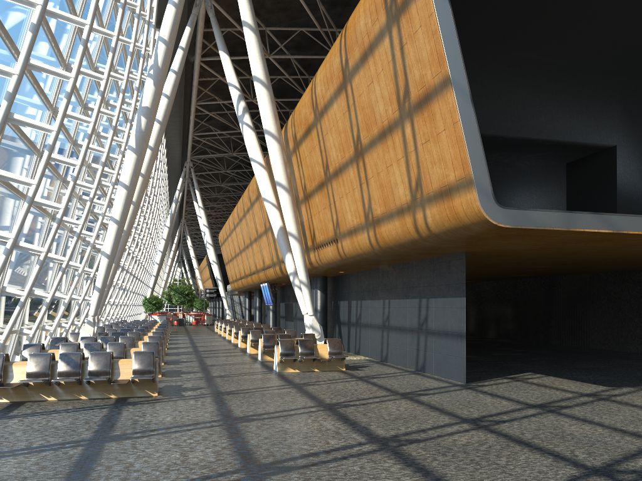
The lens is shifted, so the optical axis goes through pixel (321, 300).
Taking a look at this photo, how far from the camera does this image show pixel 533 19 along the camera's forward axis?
12688 millimetres

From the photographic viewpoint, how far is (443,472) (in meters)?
5.90

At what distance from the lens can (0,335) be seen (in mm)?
12902

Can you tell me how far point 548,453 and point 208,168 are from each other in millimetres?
57145

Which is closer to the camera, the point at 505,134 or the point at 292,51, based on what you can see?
the point at 505,134

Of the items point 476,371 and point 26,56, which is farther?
point 476,371

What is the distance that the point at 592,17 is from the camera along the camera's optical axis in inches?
503

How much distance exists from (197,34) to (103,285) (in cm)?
1457

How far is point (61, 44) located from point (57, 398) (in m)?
8.14

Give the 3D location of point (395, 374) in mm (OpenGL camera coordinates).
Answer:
(1958, -1930, -14444)

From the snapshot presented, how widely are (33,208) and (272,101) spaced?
801 centimetres

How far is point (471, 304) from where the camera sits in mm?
32801

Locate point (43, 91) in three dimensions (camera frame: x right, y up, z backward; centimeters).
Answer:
(-611, 461, -1217)

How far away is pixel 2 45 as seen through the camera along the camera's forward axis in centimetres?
970

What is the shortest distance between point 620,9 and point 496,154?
18.1 ft

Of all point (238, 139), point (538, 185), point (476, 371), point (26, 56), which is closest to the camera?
point (26, 56)

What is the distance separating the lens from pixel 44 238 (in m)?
15.6

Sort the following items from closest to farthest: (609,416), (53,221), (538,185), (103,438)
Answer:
(103,438) → (609,416) → (53,221) → (538,185)

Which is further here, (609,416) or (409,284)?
(409,284)

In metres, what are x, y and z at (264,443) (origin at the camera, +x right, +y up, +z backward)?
(-0.73, -1.85, -7.17)

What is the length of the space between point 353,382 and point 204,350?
10.8 metres

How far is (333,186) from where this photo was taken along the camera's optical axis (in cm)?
1519

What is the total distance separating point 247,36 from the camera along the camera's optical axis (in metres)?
17.3
